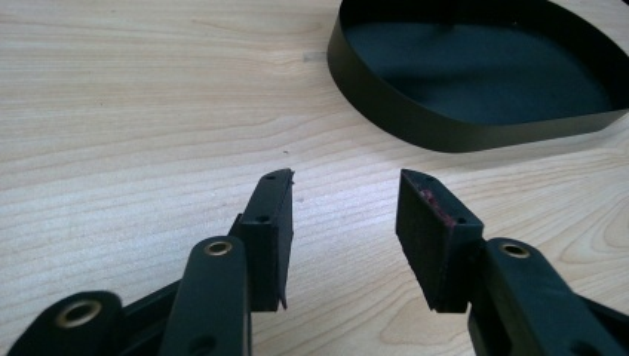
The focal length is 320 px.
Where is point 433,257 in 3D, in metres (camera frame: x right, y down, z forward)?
(0.029, 0.019, 0.078)

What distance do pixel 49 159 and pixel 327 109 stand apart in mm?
148

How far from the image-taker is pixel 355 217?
0.17 meters

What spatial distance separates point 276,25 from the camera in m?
0.24

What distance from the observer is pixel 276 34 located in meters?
0.24

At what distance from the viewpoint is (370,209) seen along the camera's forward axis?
0.577 feet

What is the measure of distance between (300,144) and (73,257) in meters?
0.12

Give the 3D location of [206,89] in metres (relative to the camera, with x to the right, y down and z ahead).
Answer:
(-0.065, -0.053, 0.192)

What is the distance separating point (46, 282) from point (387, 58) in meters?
0.24

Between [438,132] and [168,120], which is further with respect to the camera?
[438,132]

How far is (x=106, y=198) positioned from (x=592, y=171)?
32.4cm

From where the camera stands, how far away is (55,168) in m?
0.14

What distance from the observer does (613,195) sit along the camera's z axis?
23.6 cm

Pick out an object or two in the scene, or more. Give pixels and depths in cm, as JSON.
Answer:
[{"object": "black oval metal tray", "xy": [416, 122], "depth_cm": 19.6}]

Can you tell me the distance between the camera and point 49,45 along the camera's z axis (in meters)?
0.18

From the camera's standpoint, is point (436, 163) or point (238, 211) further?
point (436, 163)

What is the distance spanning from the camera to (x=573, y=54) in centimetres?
33.6

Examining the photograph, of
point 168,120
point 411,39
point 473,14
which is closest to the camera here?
point 168,120
